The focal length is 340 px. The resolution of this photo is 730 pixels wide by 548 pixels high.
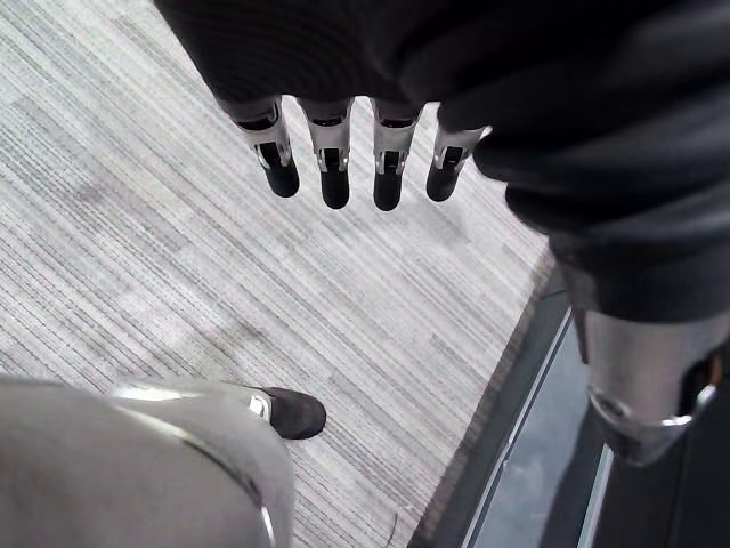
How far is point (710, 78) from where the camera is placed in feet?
0.147

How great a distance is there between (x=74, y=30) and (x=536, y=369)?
982 millimetres

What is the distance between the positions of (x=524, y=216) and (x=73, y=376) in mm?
592

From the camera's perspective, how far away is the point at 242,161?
0.633 m

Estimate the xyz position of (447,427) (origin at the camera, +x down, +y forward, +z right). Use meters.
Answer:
(0.255, 0.622, 0.127)

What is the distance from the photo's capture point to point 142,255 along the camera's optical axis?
1.735 ft

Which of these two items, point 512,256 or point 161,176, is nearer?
point 161,176

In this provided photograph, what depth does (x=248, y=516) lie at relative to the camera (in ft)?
0.553

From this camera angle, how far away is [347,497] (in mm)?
528

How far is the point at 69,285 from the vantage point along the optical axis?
484mm

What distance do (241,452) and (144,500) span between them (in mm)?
93

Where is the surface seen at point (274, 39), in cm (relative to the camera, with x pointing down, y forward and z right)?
(-5.1, 7.2, -2.1)

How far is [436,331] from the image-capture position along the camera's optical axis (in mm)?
674

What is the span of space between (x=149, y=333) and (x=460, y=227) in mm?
619

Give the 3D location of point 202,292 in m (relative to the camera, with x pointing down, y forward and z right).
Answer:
(0.013, 0.543, -0.271)

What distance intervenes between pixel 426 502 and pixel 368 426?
0.152m

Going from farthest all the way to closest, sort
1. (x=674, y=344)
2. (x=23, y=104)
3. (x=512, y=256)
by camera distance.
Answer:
1. (x=512, y=256)
2. (x=23, y=104)
3. (x=674, y=344)

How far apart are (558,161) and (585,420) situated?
2.110 ft

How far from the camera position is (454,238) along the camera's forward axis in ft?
2.512

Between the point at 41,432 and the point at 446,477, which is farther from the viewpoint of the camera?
the point at 446,477

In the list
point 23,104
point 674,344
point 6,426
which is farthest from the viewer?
point 23,104

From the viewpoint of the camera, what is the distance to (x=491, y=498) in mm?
473

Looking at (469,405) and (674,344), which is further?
(469,405)
